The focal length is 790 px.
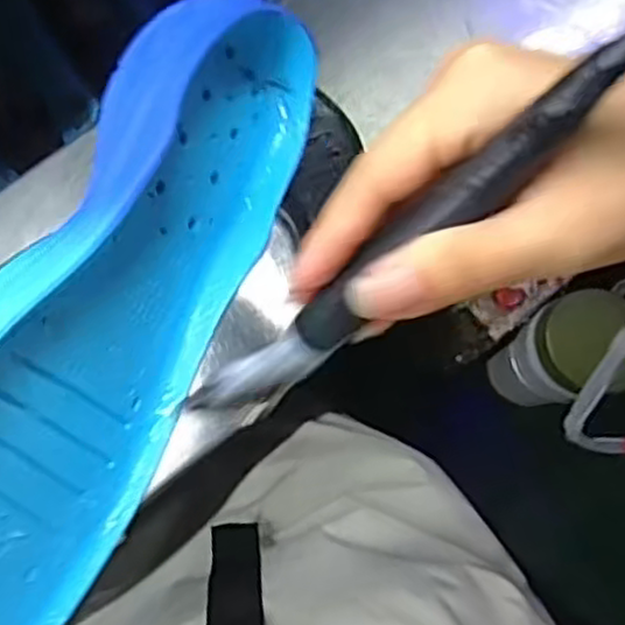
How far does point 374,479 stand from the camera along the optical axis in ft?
1.808

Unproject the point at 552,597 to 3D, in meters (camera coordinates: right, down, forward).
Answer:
(0.340, 0.410, 1.228)

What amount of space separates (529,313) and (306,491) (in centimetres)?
21.8

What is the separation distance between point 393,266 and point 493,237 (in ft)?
0.082

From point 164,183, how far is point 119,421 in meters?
0.093

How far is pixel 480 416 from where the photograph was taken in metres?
1.280

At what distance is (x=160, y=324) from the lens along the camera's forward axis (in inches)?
12.02

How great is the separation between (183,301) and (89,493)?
0.268ft

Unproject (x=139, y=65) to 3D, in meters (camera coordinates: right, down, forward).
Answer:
(-0.065, -0.093, 0.287)

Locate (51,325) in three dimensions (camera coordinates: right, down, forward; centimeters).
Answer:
(-9.0, 0.5, 26.3)

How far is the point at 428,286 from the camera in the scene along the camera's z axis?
204 millimetres

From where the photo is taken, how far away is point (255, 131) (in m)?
0.338

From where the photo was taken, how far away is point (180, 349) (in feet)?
1.021

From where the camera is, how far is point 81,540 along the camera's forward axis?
279 millimetres

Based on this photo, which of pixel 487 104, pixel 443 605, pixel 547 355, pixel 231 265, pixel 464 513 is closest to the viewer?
pixel 487 104

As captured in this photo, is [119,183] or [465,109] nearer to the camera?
[465,109]

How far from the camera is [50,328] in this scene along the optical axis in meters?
0.262

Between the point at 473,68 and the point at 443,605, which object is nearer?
the point at 473,68

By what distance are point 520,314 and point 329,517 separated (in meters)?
0.231

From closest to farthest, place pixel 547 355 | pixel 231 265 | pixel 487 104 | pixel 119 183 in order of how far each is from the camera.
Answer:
pixel 487 104 < pixel 119 183 < pixel 231 265 < pixel 547 355

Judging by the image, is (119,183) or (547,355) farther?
(547,355)

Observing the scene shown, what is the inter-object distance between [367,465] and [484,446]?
75.9cm

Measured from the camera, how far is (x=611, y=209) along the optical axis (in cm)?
19.9
